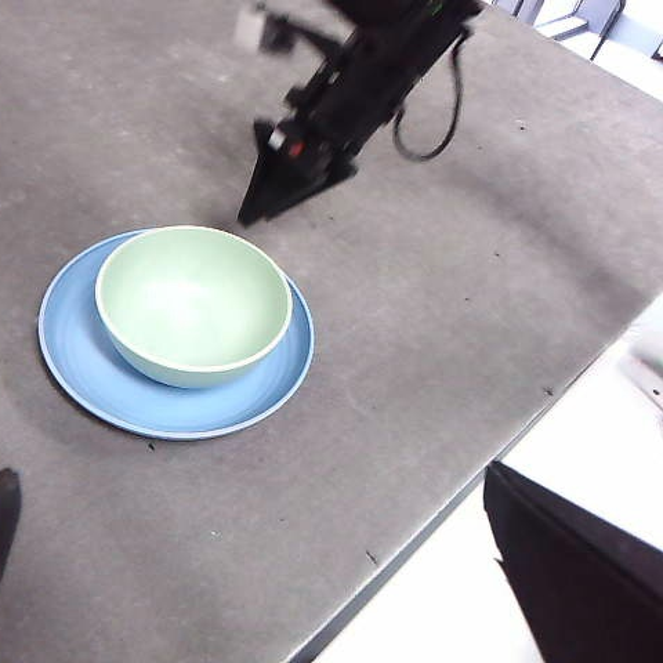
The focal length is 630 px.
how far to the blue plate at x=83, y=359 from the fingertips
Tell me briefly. Estimated at 34.3 centimeters.
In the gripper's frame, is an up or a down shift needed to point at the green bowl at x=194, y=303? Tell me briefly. You'd move down.
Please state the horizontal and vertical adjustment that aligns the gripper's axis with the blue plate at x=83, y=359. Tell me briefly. Shift 12.2 centimeters left and 10.3 centimeters down.
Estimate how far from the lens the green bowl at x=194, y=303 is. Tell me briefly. 49.3 centimeters.
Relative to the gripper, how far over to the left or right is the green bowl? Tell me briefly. Should be 4.9 centimeters left.
